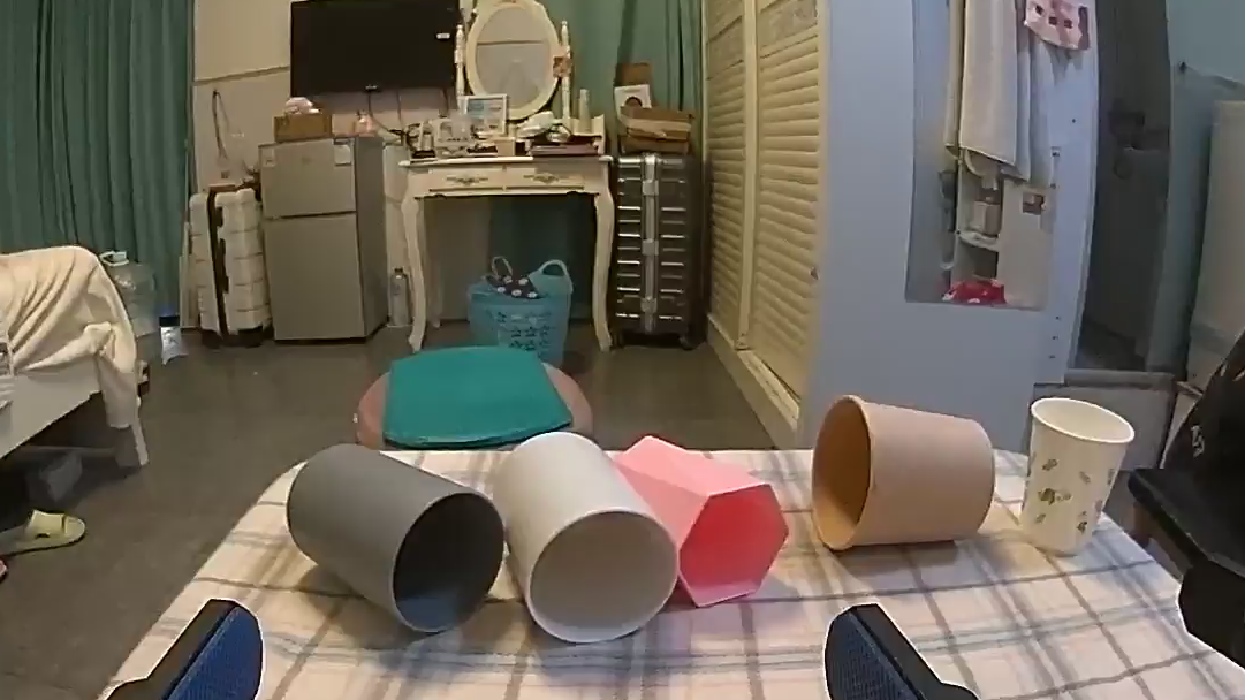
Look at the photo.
Of two statements, 'the tan paper cup at (902, 473) is left of the centre' and 'the tan paper cup at (902, 473) is right of the centre', which is false, the first or the second?
=> The first.
Scanning the image left to right, which of the grey cup at (395, 537) or the pink hexagonal cup at (703, 537) would the arm reach last?
=> The pink hexagonal cup.
Hit the tan paper cup at (902, 473) sideways toward the farthest side edge of the frame. Which way is that, right or left?
=> Left.
Which side of the white patterned paper cup at (1073, 473), right or left in the camera view, faces away from the pink hexagonal cup at (703, 537)?
=> Right.
Drag the white patterned paper cup at (1073, 473) horizontally toward the nearest side edge of the frame. Which of its sides is at the back, left or right?
=> Left.
